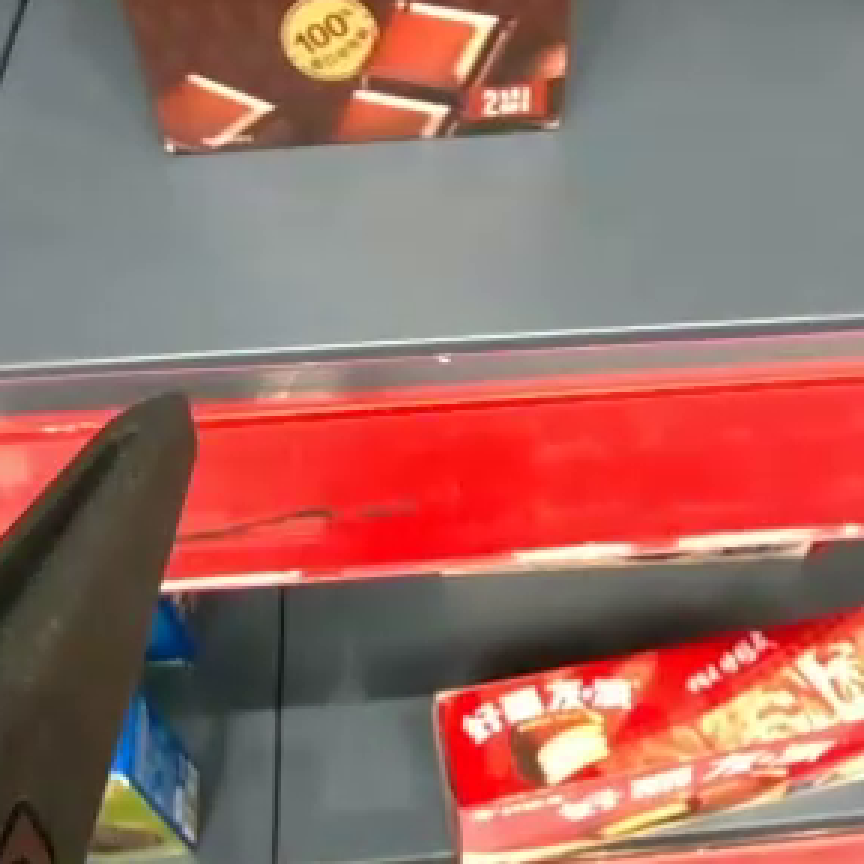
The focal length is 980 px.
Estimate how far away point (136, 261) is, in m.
0.205
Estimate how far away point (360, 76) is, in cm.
21.5
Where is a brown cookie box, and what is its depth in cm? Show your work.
Pixel: (351, 28)
Endpoints: (136, 35), (566, 35)
Apparent size = 566 - 136 = 430 px
Physical size ≈ 9.1 cm
Depth = focal length · physical size / apparent size = 980 · 9.1 / 430 = 20.7 cm
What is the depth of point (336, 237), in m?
0.210
